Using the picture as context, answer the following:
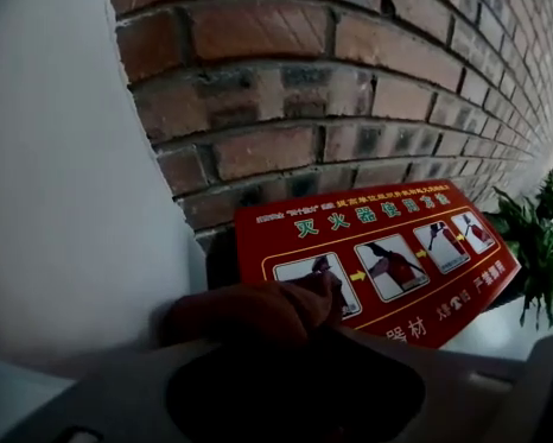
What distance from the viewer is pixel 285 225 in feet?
0.602

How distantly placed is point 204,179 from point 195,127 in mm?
57

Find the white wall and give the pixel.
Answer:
[32,178]

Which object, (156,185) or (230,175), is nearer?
(156,185)

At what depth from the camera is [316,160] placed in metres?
0.215

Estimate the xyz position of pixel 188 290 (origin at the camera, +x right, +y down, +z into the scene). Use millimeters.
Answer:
(-92, 69, 168)

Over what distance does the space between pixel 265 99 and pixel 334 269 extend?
0.550ft

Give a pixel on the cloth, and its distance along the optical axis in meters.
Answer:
(247, 310), 0.076 meters

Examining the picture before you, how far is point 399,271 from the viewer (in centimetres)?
14.1

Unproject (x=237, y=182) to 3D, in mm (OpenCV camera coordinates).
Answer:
(-45, -46, 206)

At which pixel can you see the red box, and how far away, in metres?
(388, 255), 0.153 metres

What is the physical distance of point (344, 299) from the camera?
12.9 cm

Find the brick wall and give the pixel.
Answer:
(388, 46)

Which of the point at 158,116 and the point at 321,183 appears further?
the point at 321,183

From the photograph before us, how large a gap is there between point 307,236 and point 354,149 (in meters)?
0.138

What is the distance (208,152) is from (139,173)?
0.068 meters

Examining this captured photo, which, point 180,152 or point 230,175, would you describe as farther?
point 230,175

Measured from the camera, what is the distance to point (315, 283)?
105mm

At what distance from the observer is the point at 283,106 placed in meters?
0.161

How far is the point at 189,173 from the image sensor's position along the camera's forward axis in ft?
0.595

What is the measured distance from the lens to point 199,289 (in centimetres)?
20.2
